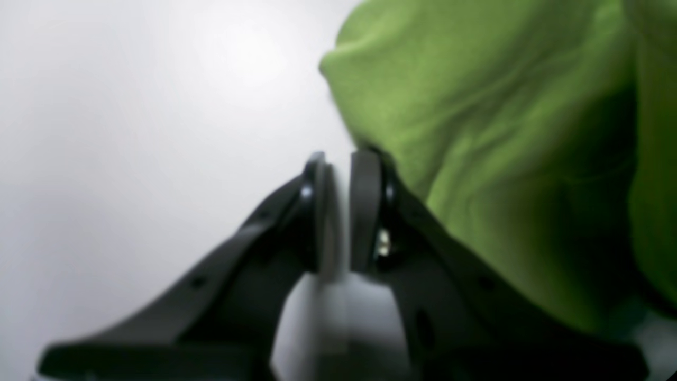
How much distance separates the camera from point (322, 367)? 132 millimeters
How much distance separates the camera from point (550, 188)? 119 millimeters
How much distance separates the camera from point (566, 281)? 120 millimeters
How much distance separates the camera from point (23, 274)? 130 millimeters
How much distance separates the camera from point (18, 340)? 132 millimeters
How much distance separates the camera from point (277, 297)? 86 millimeters
